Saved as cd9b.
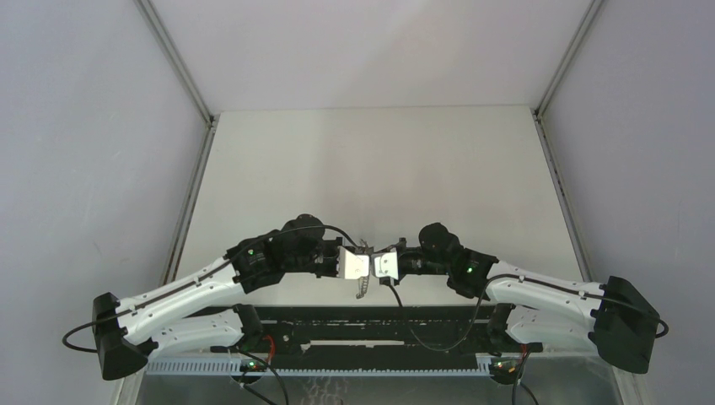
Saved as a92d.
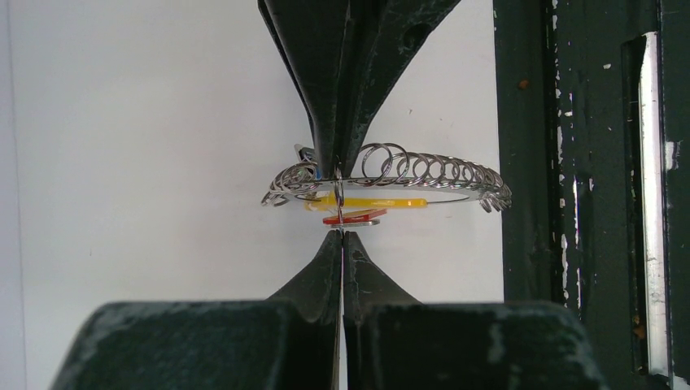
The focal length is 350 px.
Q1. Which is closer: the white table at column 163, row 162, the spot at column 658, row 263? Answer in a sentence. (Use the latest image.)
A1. In the depth comparison of the white table at column 163, row 162 and the spot at column 658, row 263, the closer one is the spot at column 658, row 263.

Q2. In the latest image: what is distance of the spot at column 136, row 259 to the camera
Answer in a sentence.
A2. The spot at column 136, row 259 is at a depth of 443 millimeters.

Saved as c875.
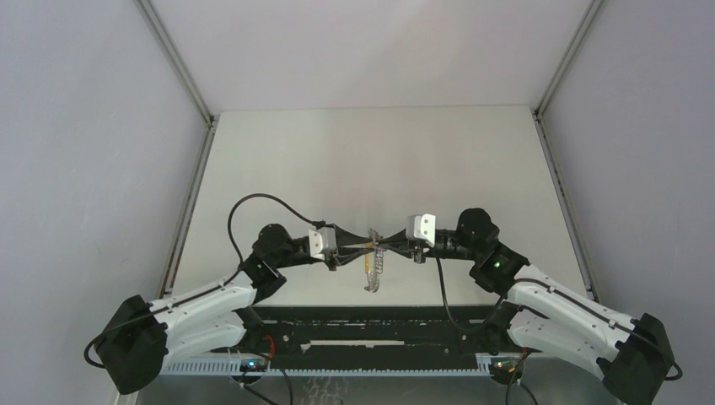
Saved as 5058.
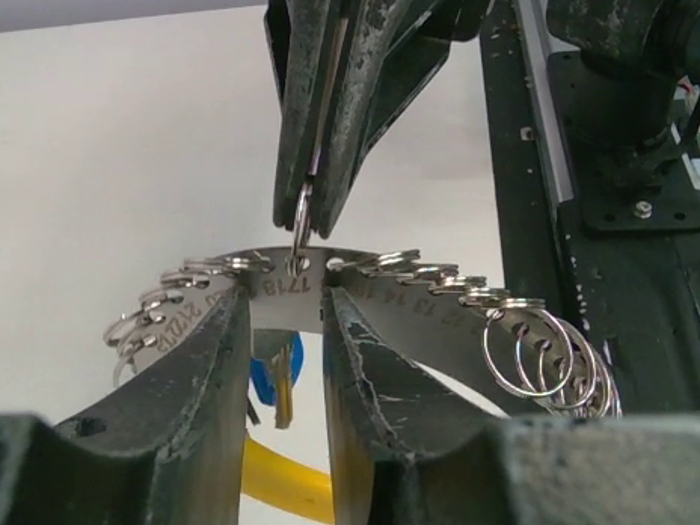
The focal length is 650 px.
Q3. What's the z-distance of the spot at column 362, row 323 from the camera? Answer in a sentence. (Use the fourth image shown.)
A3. The picture puts the spot at column 362, row 323 at a depth of 121 millimeters.

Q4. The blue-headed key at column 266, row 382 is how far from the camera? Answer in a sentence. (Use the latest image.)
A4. In camera coordinates, the blue-headed key at column 266, row 382 has a depth of 174 millimeters.

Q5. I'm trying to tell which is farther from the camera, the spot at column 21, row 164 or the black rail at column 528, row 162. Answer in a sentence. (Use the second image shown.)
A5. When the spot at column 21, row 164 and the black rail at column 528, row 162 are compared by camera distance, the farther is the spot at column 21, row 164.

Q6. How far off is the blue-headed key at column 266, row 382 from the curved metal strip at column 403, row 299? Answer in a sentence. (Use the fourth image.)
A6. The direct distance between the curved metal strip at column 403, row 299 and the blue-headed key at column 266, row 382 works out to 48 millimeters.

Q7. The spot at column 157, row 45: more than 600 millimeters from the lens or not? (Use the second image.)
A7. No.

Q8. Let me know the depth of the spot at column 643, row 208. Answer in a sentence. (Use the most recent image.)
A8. The spot at column 643, row 208 is at a depth of 415 millimeters.

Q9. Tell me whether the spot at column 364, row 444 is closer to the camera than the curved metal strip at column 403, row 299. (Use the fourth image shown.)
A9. Yes.

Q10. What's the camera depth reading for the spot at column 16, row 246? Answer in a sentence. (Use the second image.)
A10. Looking through the camera, the spot at column 16, row 246 is about 544 millimeters away.

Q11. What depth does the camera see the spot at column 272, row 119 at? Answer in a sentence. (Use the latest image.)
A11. The spot at column 272, row 119 has a depth from the camera of 544 millimeters.

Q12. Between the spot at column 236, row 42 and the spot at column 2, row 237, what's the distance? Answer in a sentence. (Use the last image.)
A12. From the spot at column 236, row 42 to the spot at column 2, row 237 it is 294 millimeters.

